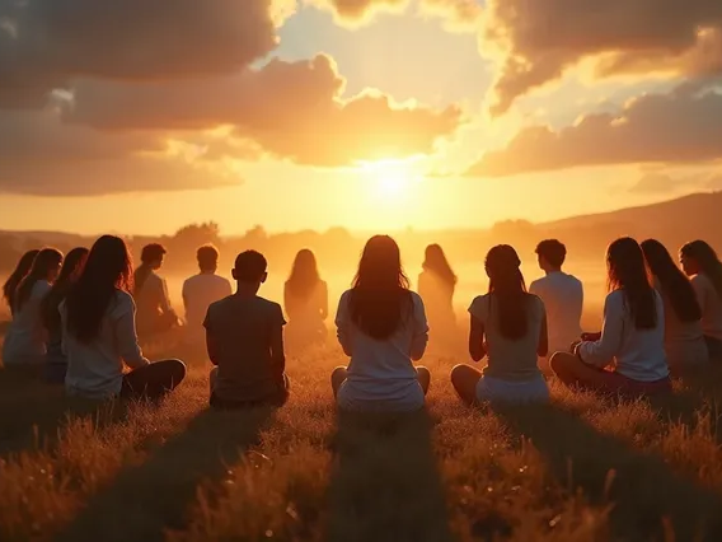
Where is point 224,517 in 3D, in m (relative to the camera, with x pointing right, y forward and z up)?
(-0.77, 3.80, -1.38)

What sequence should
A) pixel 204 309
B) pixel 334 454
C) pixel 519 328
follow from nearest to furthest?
pixel 334 454
pixel 519 328
pixel 204 309

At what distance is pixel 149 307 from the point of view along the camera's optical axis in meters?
12.7

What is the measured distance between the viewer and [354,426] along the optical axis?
20.0 feet

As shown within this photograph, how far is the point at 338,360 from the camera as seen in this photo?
1091 cm

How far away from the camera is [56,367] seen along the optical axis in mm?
8460

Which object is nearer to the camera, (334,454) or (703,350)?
(334,454)

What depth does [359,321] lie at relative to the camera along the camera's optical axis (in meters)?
6.30

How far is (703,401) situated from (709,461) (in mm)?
2226

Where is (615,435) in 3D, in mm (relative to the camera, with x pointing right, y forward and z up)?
(2087, 5527, -1349)

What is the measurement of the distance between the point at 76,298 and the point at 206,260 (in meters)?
4.42

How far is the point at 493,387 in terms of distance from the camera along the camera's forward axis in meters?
6.72

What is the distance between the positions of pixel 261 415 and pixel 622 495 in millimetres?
3352

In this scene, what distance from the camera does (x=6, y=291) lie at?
371 inches

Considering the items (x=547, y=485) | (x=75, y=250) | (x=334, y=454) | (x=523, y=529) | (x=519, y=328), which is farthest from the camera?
(x=75, y=250)

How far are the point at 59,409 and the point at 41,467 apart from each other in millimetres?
2238

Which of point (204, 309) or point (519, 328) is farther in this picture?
point (204, 309)

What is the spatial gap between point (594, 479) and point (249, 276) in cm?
376

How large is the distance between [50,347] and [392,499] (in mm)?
5844

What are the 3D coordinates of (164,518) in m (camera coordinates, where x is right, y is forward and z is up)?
(-1.22, 4.19, -1.53)

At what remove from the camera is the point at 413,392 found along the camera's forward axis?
21.5 ft

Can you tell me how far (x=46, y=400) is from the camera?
7.28 meters

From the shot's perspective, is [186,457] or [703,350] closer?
[186,457]
